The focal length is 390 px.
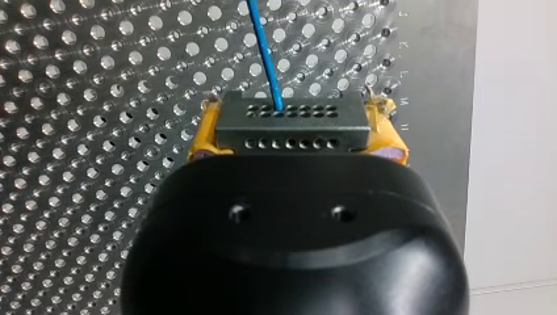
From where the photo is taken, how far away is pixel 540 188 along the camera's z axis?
2.836ft

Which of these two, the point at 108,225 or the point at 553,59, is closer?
the point at 108,225

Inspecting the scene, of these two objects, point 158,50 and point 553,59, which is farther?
point 553,59

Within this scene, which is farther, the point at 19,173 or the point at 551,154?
the point at 551,154

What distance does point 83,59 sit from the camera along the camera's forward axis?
27.4cm

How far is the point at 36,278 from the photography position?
0.358 m

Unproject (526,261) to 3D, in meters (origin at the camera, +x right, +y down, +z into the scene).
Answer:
(0.606, 0.245, 0.962)

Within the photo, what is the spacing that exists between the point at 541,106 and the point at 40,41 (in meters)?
0.846

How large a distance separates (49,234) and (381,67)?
0.994ft

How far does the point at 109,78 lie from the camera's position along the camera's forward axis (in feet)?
0.918

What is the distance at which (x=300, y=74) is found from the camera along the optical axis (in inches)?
11.02

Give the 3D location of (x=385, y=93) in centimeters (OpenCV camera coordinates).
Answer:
(7.9, -4.9, 28.7)

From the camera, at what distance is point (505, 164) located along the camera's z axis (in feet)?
2.750

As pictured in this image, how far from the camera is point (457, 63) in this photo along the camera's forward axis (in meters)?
0.278

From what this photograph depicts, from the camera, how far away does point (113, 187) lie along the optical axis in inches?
12.50

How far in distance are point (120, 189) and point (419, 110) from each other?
24.2 cm

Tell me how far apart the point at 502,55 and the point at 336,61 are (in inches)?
23.26

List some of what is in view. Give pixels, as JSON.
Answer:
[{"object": "grey connector", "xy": [289, 121]}, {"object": "blue cable", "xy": [266, 53]}]
